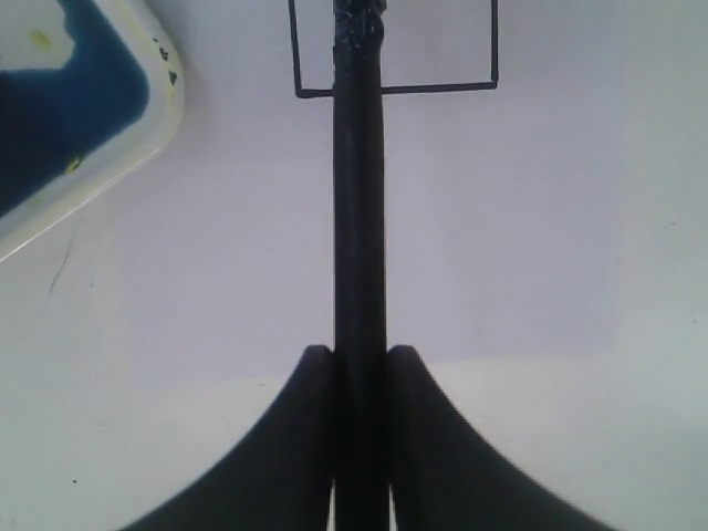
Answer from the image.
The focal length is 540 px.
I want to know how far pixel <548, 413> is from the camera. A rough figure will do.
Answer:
~25 centimeters
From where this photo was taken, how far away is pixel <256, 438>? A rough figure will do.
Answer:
~8 centimeters
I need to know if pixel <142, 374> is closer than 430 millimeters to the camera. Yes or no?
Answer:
yes
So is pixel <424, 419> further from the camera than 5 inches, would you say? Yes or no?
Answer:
no
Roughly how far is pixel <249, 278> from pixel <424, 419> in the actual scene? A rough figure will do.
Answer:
~16 centimeters
